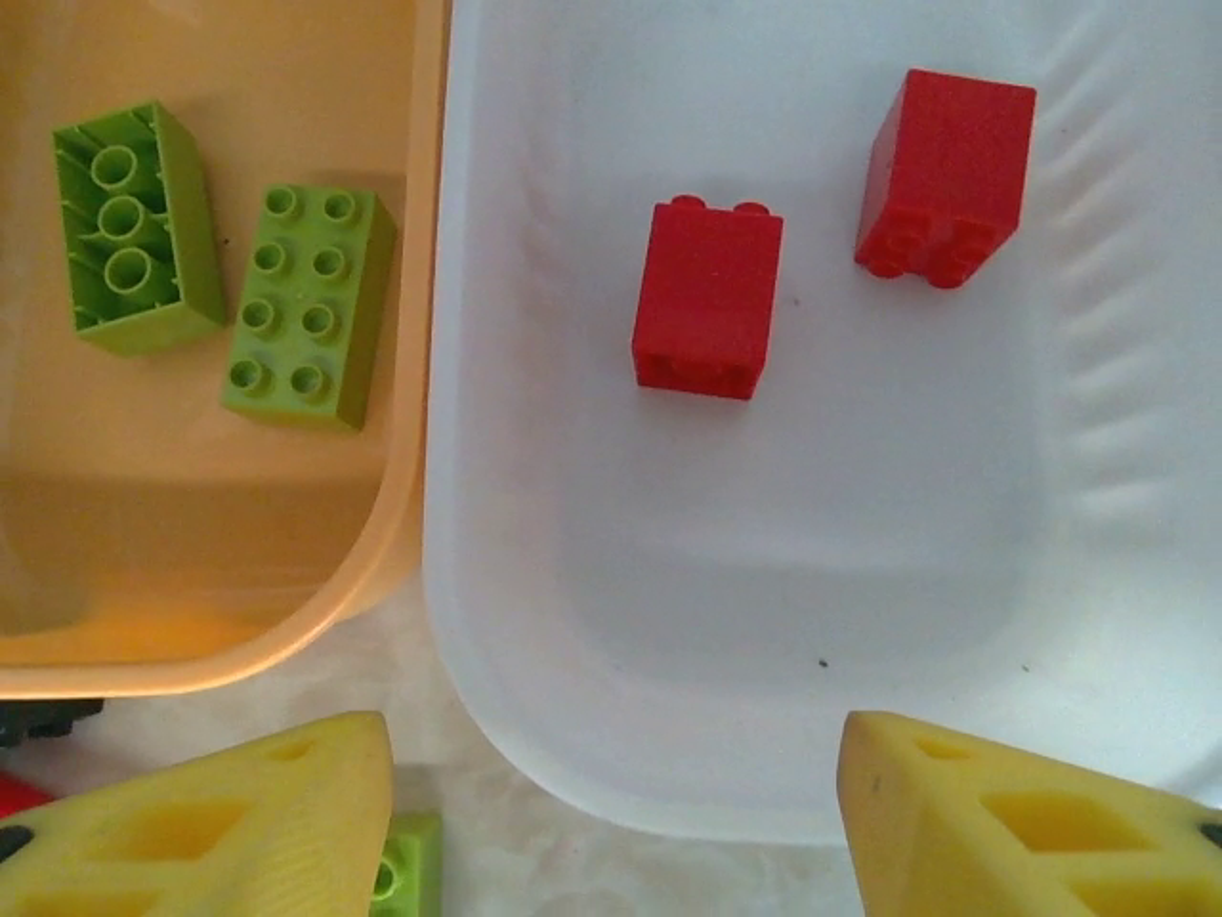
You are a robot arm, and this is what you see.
Name the side of the red lego seen at [948, 157] where the green brick seen at [134, 199] is, left or right. left
If a tool sweeps the red lego seen at [948, 157] rightward in the camera image, does the red lego seen at [948, 157] get closer to the green brick seen at [134, 199]? no
